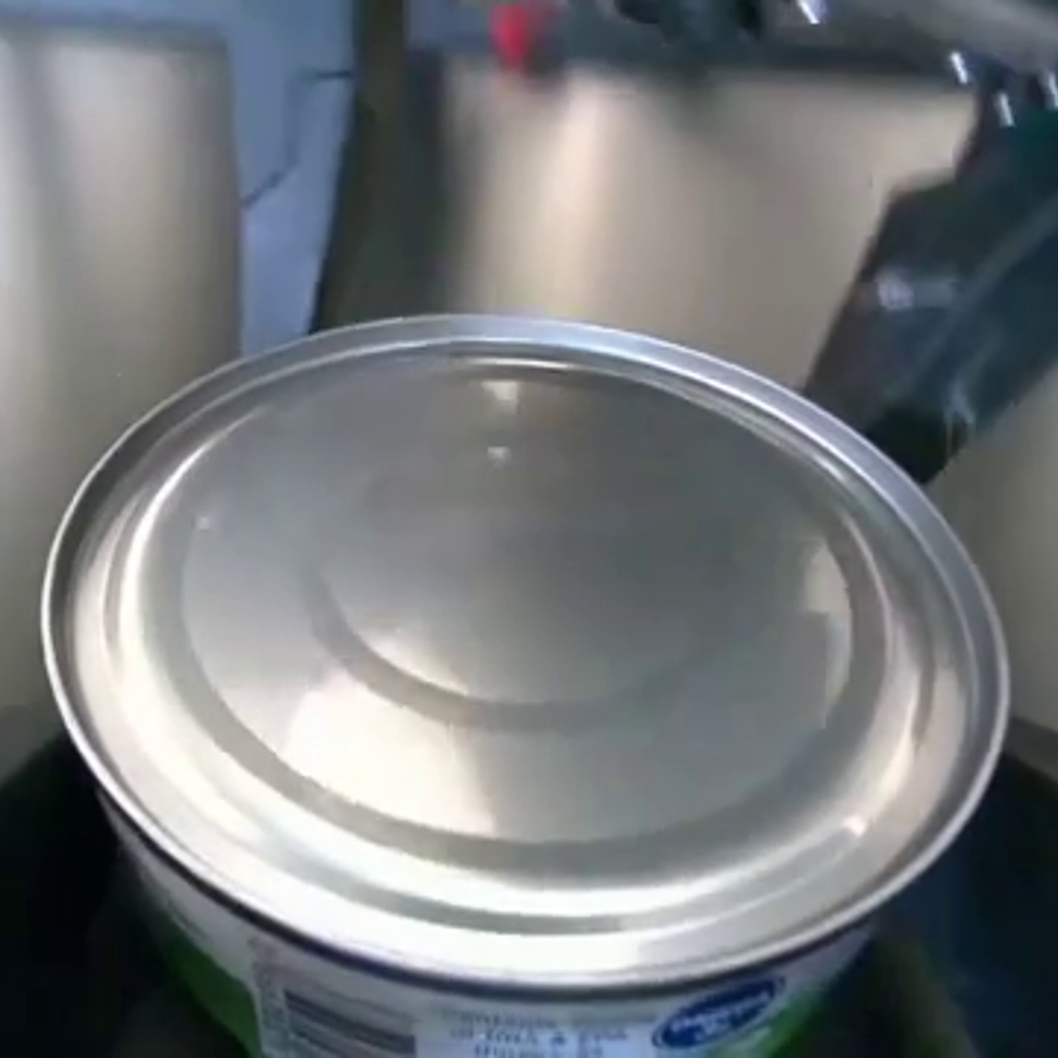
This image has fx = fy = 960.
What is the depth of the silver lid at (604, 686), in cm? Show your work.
True size ≈ 7.7 cm
Edges: (54, 686), (1006, 686)
Size in the image = 1006 - 54 = 952 px
Depth = focal length * true size / size in the image = 960 * 7.7 / 952 = 7.8 cm
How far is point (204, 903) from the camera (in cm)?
6.7
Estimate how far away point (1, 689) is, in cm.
13.5
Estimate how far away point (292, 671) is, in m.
0.079
